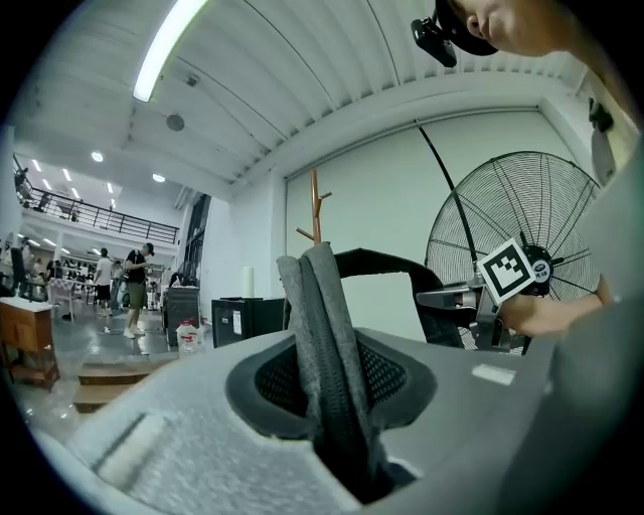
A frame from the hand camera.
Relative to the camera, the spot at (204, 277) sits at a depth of 251.0 cm.
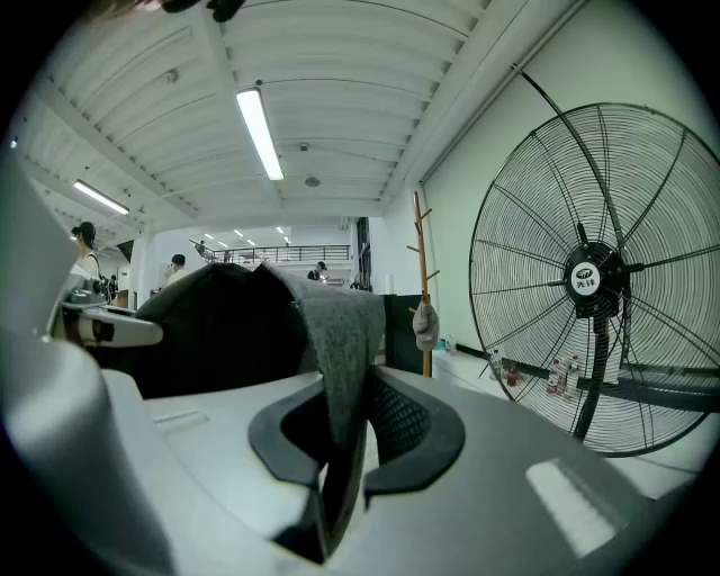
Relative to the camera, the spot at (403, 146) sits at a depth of 179.2 cm.
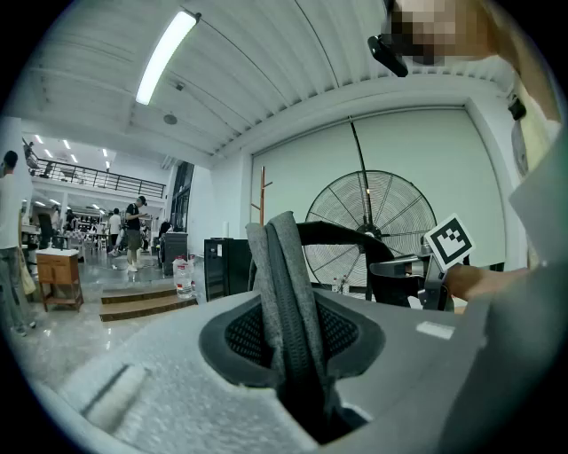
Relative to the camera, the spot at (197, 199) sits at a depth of 298.1 cm.
